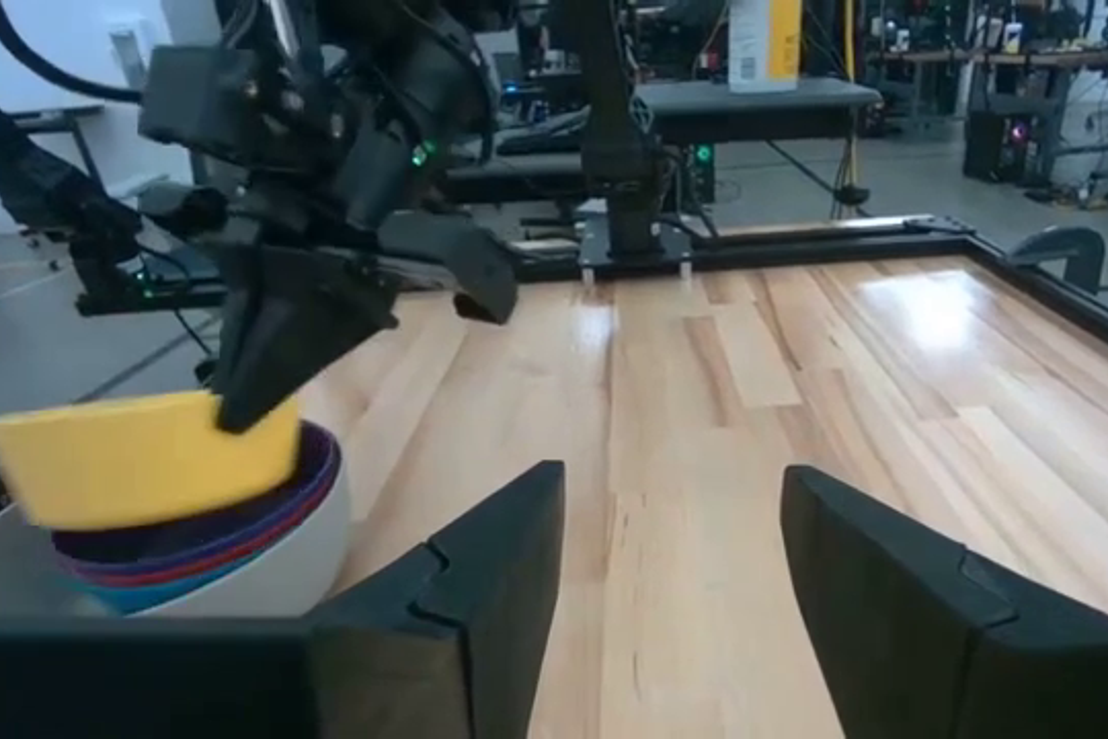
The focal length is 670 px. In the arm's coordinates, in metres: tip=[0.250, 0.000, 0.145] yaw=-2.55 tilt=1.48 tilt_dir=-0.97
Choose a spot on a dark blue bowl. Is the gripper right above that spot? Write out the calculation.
Dark blue bowl: pixel (140, 551)
Where the gripper would land: below the picture
Gap right in the picture ≈ -0.226 m
Gap up in the picture ≈ 0.129 m
Picture right, in the arm's axes = (cos(yaw), sin(yaw)) = (cos(-2.55), sin(-2.55)) = (-0.830, -0.558)
Picture up, in the arm's axes = (-sin(yaw), cos(yaw)) = (0.558, -0.830)
Move = gap right × picture right + gap up × picture up = -0.226 × (-0.830, -0.558) + 0.129 × (0.558, -0.830) = (0.260, 0.019) m
Goal = tip + move = (0.250, 0.000) + (0.260, 0.019) = (0.510, 0.019) m
Distance to move = √(0.260² + 0.019²) = 0.261 m
Lined up (within 0.02 m)? 0.261 ≥ 0.02, so no
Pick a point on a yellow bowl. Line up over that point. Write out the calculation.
Yellow bowl: pixel (117, 462)
Where the gripper would land: below the picture
Gap right in the picture ≈ -0.217 m
Gap up in the picture ≈ 0.128 m
Picture right, in the arm's axes = (cos(yaw), sin(yaw)) = (cos(-2.55), sin(-2.55)) = (-0.830, -0.558)
Picture up, in the arm's axes = (-sin(yaw), cos(yaw)) = (0.558, -0.830)
Move = gap right × picture right + gap up × picture up = -0.217 × (-0.830, -0.558) + 0.128 × (0.558, -0.830) = (0.252, 0.015) m
Goal = tip + move = (0.250, 0.000) + (0.252, 0.015) = (0.502, 0.015) m
Distance to move = √(0.252² + 0.015²) = 0.252 m
Already lined up (within 0.02 m)? 0.252 ≥ 0.02, so no
